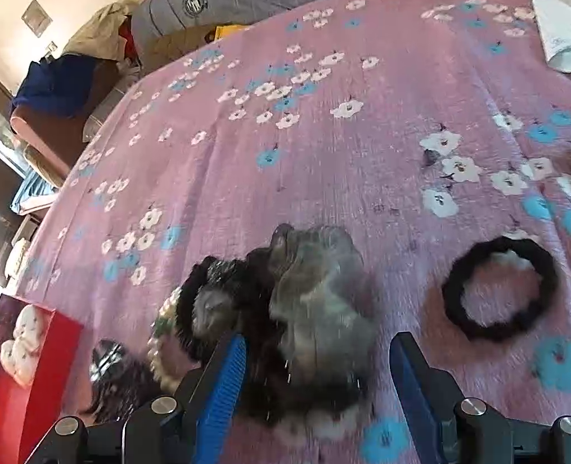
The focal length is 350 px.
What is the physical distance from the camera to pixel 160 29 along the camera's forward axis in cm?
155.5

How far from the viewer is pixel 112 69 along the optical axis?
67.17 inches

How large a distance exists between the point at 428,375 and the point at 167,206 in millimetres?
284

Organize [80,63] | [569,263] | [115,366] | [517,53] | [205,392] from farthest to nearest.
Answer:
[80,63] > [517,53] > [115,366] > [569,263] > [205,392]

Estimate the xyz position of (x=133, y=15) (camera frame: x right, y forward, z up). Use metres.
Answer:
(-0.932, 1.615, 1.286)

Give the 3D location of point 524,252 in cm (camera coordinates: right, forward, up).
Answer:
(12.0, 14.4, -0.9)

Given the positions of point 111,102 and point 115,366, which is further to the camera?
point 111,102

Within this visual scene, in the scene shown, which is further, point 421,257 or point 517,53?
point 517,53

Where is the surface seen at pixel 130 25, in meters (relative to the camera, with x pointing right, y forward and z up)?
(-0.963, 1.665, 1.250)

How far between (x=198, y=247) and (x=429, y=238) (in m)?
0.167

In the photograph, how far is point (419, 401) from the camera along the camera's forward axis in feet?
0.235

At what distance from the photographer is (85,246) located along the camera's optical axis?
359mm

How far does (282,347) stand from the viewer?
12.8 centimetres

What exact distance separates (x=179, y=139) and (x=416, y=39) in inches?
11.07

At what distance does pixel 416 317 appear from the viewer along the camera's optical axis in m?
0.158

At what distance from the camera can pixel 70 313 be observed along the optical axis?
0.305m

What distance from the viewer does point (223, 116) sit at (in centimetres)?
36.2

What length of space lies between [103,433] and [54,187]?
2.270 metres

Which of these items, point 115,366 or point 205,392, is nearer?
point 205,392

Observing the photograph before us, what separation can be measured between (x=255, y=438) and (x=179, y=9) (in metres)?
1.887

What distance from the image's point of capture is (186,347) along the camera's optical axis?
0.167 m

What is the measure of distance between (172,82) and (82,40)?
5.284 ft

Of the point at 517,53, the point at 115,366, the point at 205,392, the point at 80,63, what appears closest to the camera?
the point at 205,392
